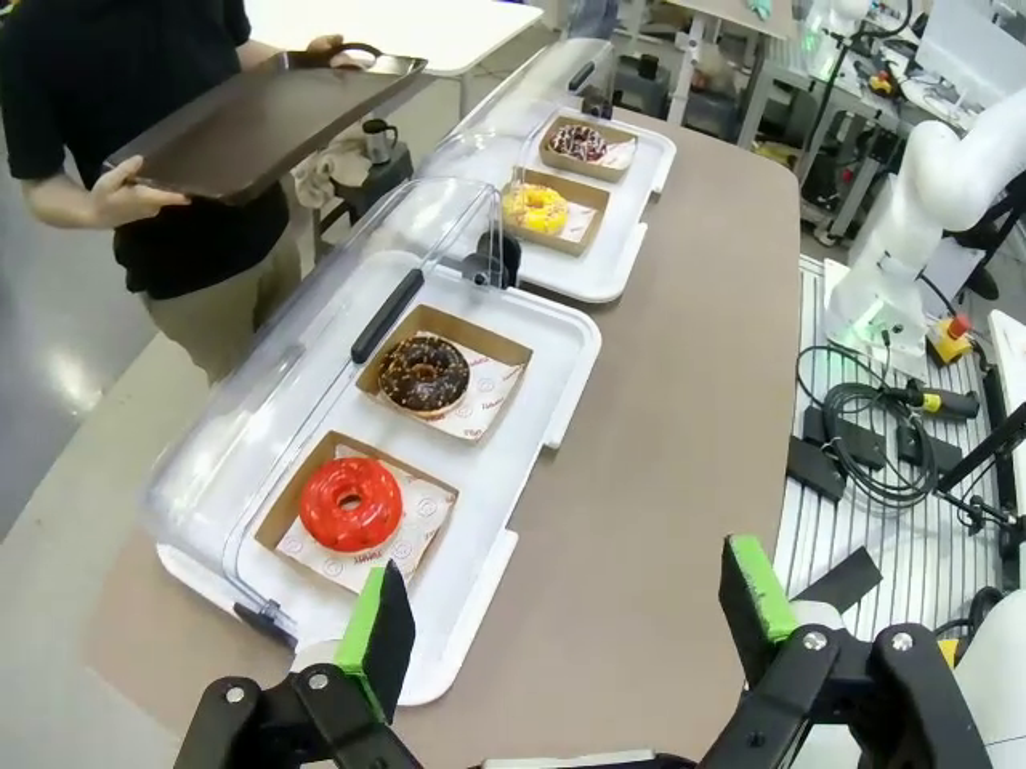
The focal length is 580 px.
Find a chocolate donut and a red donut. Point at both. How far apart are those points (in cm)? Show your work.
Chocolate donut: at (425, 375), depth ≈ 58.7 cm
Red donut: at (350, 503), depth ≈ 51.7 cm
Offset in the image plane ≈ 13.5 cm
Depth offset = 58.7 − 51.7 = 7.0 cm
Straight-line distance = √(offset in the image plane² + depth offset²) = √(13.5² + 7.0²) = 15.2 cm
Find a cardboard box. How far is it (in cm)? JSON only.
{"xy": [579, 193], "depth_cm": 80.5}
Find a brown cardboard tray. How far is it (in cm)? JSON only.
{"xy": [425, 319], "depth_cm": 63.6}
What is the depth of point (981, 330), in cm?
209.6
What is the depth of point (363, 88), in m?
0.674
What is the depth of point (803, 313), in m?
0.950
